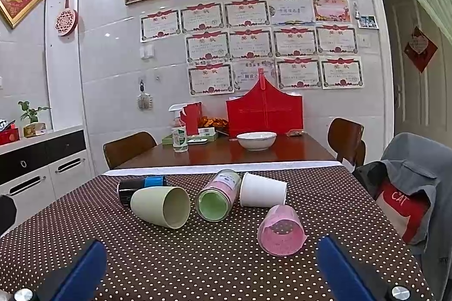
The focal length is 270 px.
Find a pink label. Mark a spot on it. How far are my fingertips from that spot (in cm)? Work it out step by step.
Where the fingertips would meet: at (214, 237), depth ≈ 12.9 cm
Pink label: at (228, 182), depth ≈ 53.4 cm
Forward = object depth − fingertip depth = 53.4 − 12.9 = 40.5 cm
Right of the fingertips ≈ 3.2 cm
Down from the fingertips ≈ 0.1 cm
Distance = √(forward² + right² + down²) = √(40.5² + 3.2² + 0.1²) = 40.6 cm
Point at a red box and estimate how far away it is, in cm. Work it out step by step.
Location: (264, 111)
Edge pixels: (226, 104), (302, 100)
Apparent size = √((302 − 226)² + (104 − 100)²) = 76 px
Physical size ≈ 41.8 cm
Distance from the camera = focal length × physical size / apparent size = 270 × 41.8 / 76 = 148.5 cm
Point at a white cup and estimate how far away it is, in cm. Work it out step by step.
Location: (262, 190)
Edge pixels: (240, 188), (286, 195)
Apparent size = √((286 − 240)² + (195 − 188)²) = 47 px
Physical size ≈ 9.1 cm
Distance from the camera = focal length × physical size / apparent size = 270 × 9.1 / 47 = 52.3 cm
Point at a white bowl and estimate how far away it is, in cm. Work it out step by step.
Location: (257, 140)
Edge pixels: (238, 141), (274, 141)
Apparent size = 274 − 238 = 36 px
Physical size ≈ 14.9 cm
Distance from the camera = focal length × physical size / apparent size = 270 × 14.9 / 36 = 111.8 cm
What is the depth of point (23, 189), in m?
1.220
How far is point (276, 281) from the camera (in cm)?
31.7
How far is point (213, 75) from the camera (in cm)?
158.8
